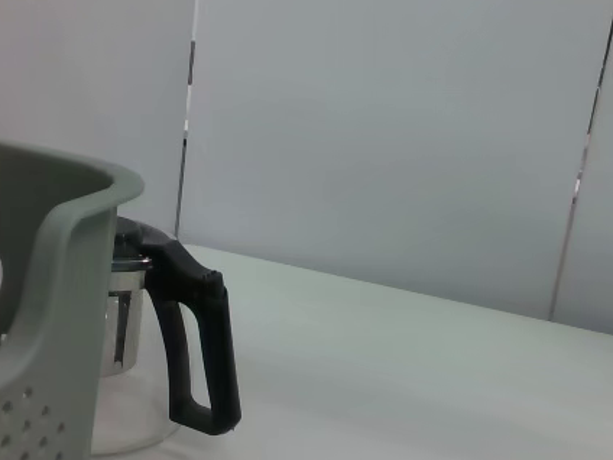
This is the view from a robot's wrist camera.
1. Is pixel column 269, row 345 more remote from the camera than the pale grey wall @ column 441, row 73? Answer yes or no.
No
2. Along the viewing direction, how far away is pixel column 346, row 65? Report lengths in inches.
Approximately 33.1 in.
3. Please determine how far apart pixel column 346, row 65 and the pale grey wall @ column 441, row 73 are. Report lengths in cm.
approx 9.0 cm
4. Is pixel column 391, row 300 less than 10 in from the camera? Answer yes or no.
No
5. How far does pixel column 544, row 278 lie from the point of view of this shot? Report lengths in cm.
I'd estimate 84.9 cm.
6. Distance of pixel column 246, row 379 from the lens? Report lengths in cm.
The camera is 62.1 cm from pixel column 246, row 379.
